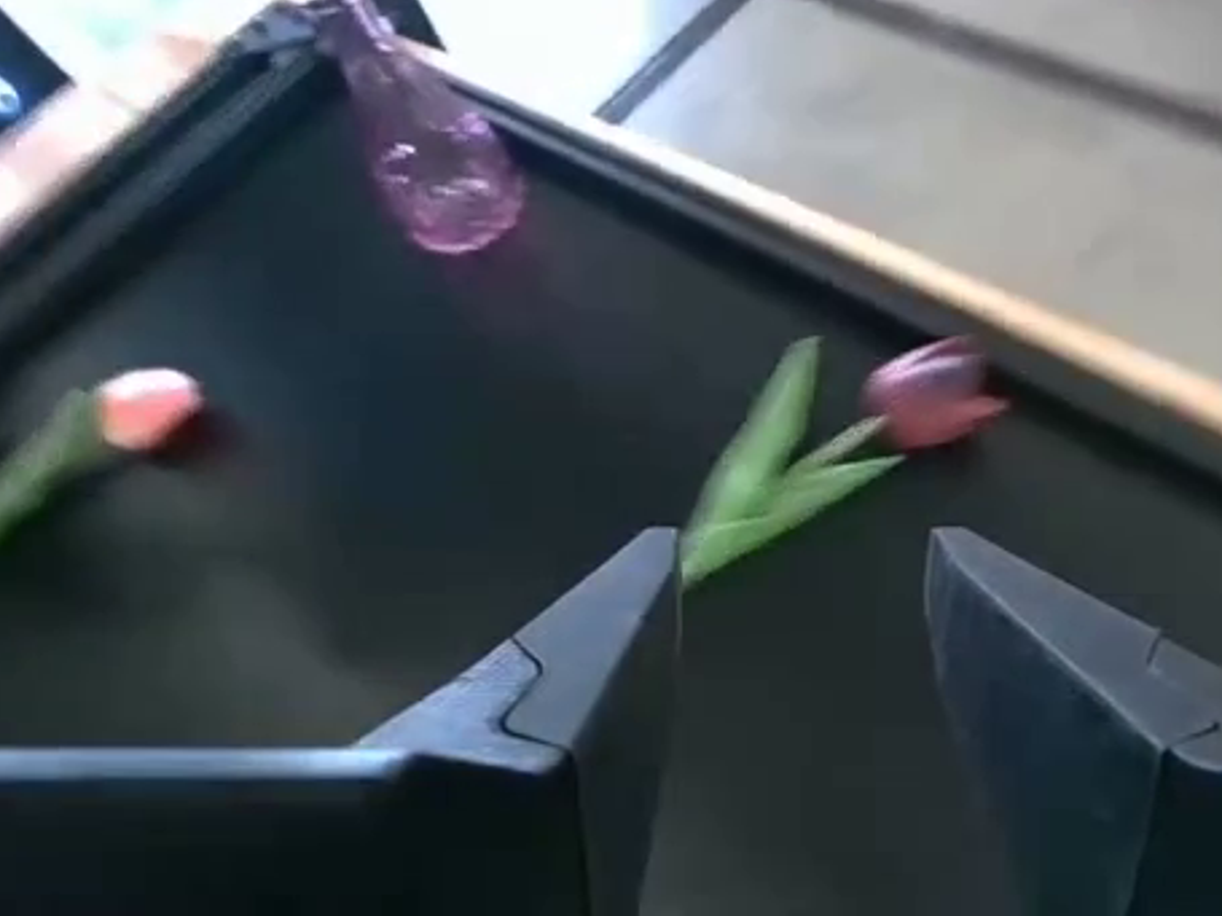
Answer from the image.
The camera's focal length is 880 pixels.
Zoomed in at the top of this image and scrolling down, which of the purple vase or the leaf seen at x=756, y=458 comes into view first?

The purple vase.

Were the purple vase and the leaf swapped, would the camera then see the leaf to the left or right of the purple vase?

Left.

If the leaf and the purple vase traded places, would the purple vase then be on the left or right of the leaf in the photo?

Right.

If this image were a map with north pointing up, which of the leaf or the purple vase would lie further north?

The purple vase.

